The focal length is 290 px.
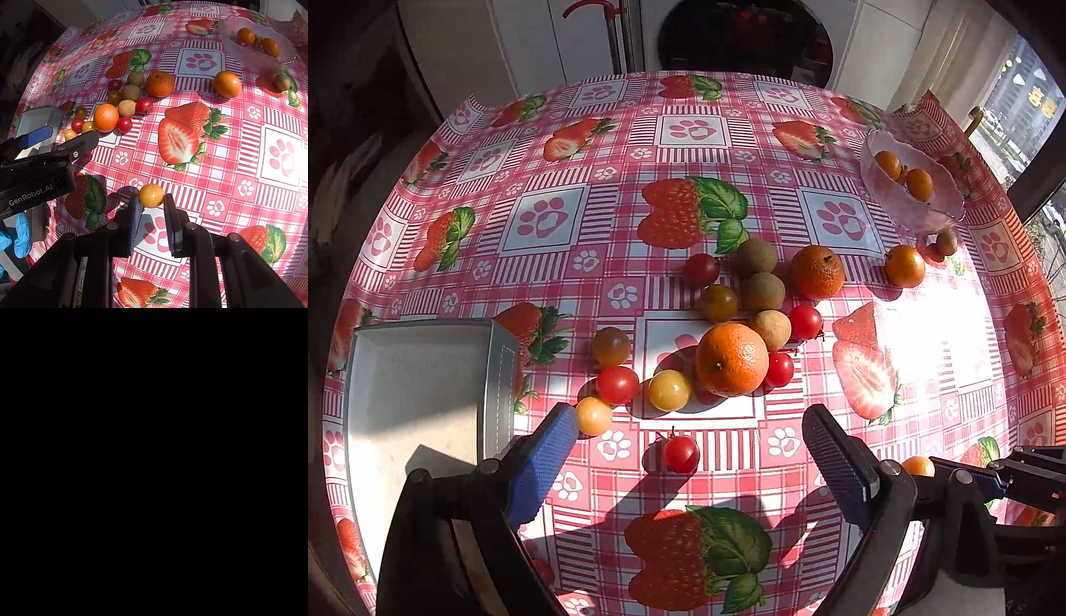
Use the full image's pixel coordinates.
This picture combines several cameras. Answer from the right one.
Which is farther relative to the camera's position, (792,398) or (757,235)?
(757,235)

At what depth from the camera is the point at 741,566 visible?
0.424ft

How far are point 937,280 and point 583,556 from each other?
0.361 meters

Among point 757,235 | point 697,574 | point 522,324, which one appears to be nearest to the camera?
point 697,574

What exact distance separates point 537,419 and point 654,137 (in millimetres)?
278

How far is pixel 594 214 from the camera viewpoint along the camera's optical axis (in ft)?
0.713

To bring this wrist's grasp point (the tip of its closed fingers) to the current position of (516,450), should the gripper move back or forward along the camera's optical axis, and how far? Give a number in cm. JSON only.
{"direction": "back", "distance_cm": 5.4}

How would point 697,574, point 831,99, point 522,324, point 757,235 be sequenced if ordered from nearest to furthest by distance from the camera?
point 697,574 → point 522,324 → point 757,235 → point 831,99

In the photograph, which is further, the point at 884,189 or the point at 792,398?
the point at 884,189

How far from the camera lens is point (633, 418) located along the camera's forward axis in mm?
164

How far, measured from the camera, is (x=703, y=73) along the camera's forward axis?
31.7 cm

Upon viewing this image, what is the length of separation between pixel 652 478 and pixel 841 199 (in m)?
0.274

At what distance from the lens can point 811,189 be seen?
23.3 centimetres

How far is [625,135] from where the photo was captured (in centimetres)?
26.0

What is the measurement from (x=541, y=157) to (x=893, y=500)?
0.374m

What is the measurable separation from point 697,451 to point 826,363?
0.328 feet

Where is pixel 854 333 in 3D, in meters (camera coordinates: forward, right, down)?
(0.183, 0.116, 0.007)

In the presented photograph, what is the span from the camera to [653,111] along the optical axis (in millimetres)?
280

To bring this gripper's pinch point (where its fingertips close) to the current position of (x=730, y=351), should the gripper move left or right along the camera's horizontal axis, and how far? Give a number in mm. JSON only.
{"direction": "right", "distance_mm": 21}

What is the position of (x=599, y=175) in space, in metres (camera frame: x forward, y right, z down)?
(0.235, -0.081, -0.135)

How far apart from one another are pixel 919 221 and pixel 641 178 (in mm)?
254

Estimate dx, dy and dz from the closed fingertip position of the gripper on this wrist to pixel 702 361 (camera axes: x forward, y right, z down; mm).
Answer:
(22, 8, -14)

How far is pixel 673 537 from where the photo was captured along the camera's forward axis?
0.450 feet

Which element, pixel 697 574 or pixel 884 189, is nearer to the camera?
pixel 697 574

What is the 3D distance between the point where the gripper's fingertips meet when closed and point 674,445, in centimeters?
3.5

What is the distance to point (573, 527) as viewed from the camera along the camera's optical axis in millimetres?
136

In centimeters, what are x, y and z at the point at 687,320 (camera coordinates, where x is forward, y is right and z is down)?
(18.6, -0.1, -0.2)
